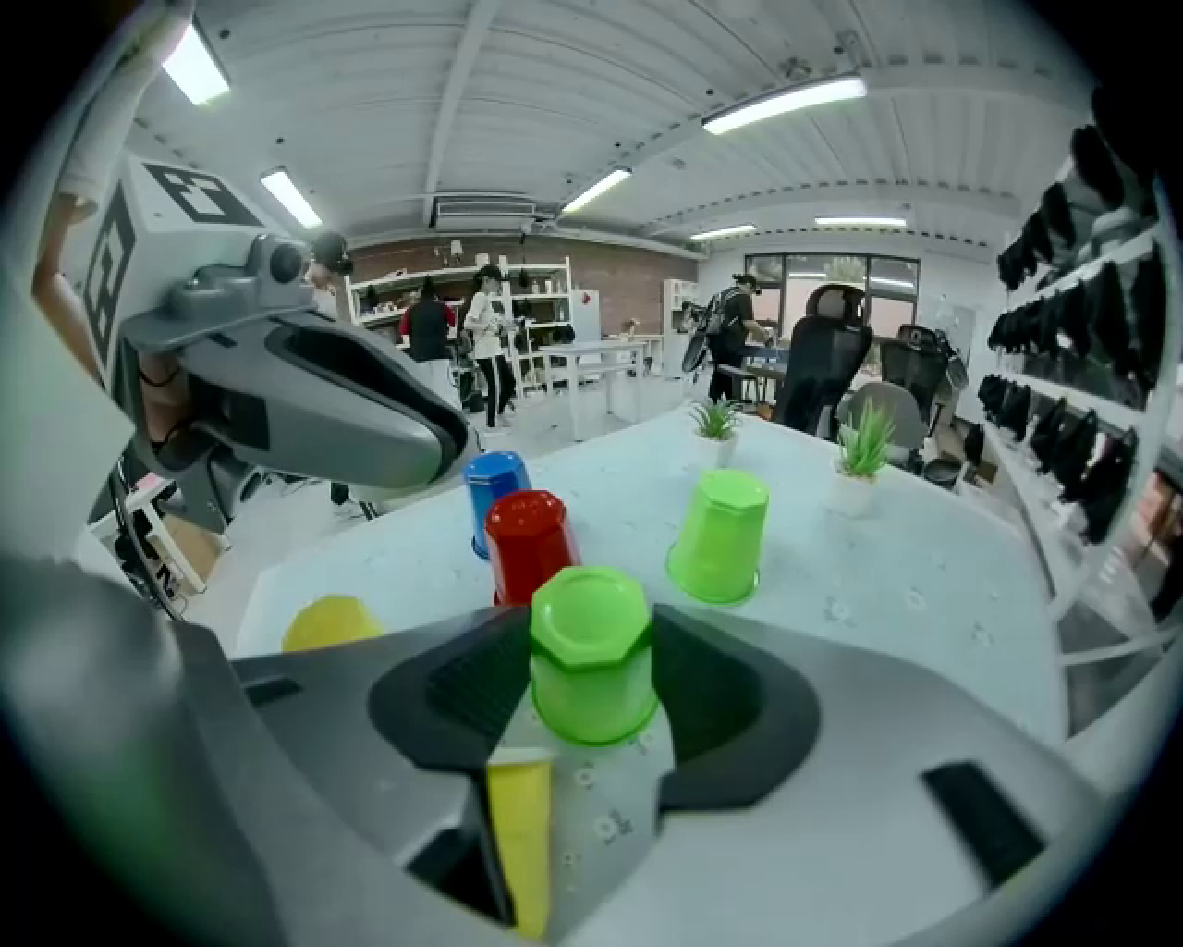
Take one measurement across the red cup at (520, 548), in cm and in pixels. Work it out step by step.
Actual size ≈ 4.5 cm
Edge pixels: (491, 553), (569, 540)
Apparent size = √((569 - 491)² + (553 - 540)²) = 79 px
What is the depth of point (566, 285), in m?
3.762
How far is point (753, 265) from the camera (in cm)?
415.3
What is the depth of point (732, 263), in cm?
440.1
